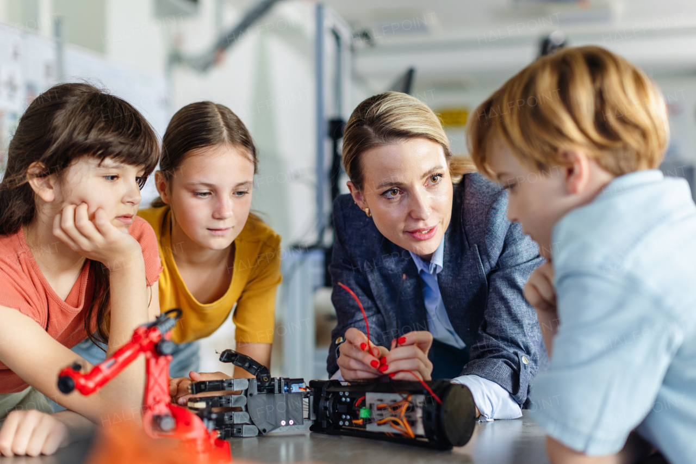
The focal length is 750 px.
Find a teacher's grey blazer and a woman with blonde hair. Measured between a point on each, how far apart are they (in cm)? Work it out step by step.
Teacher's grey blazer: at (461, 282), depth ≈ 106.7 cm
Woman with blonde hair: at (428, 265), depth ≈ 111.5 cm
Gap across the image ≈ 4.7 cm
Depth gap = 111.5 − 106.7 = 4.8 cm
Total distance = √(gap across the image² + depth gap²) = √(4.7² + 4.8²) = 6.7 cm
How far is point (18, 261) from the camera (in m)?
0.905
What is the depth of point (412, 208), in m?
1.014
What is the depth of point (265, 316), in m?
1.144
